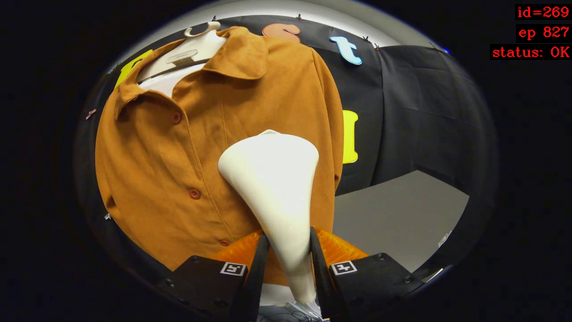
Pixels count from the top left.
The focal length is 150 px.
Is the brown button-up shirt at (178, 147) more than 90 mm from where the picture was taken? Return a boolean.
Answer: true
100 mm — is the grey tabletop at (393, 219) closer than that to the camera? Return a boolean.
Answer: false
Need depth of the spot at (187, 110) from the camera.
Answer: roughly 108 mm
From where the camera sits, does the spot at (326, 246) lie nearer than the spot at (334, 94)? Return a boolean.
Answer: true
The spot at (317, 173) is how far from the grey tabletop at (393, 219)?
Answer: roughly 238 mm
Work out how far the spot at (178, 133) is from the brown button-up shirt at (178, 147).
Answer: roughly 17 mm
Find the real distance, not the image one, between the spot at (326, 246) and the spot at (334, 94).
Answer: roughly 208 mm
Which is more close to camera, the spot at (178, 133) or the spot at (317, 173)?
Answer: the spot at (178, 133)
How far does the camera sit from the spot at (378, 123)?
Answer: roughly 796 mm
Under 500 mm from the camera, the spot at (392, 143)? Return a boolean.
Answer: false
